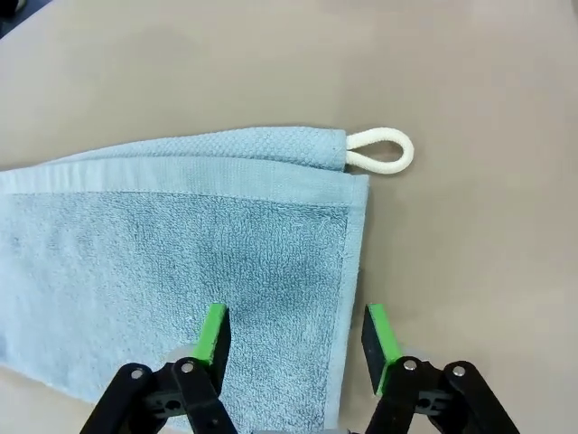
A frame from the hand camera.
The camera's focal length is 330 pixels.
Along the viewing direction, how far away is the spot at pixel (476, 286) (m)? No need to be exact. Return JSON.
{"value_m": 0.15}
Check which of the spot at pixel (15, 181) and the spot at pixel (529, 250) is farther from the camera. Return JSON.
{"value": "spot at pixel (15, 181)"}
Please tell me the depth of the spot at pixel (69, 25) as seen from the camera. In m, please. No need to be exact. Return JSON.
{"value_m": 0.16}
Measure how far the spot at pixel (476, 286) and the spot at pixel (69, 25) are from each other. In m, please. No need to be exact. Return JSON.
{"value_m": 0.30}
Could you work out the distance between the spot at pixel (469, 136) and the spot at pixel (15, 181) (m)? No need to be exact. Return JSON.
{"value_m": 0.30}
